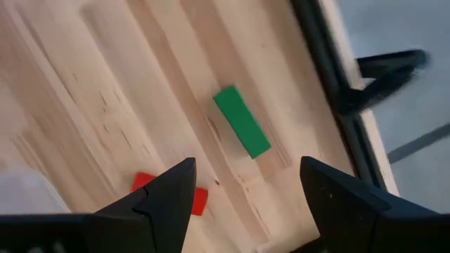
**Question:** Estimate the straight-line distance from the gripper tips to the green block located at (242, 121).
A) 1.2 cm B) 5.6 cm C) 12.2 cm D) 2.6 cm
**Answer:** C

